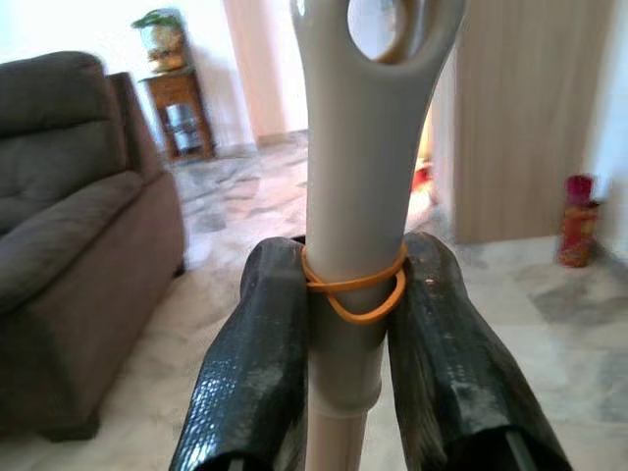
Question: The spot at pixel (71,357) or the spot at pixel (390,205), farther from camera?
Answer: the spot at pixel (71,357)

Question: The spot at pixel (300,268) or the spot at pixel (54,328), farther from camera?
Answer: the spot at pixel (54,328)

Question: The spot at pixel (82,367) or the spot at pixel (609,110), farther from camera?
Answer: the spot at pixel (609,110)

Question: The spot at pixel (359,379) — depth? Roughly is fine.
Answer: 96 mm

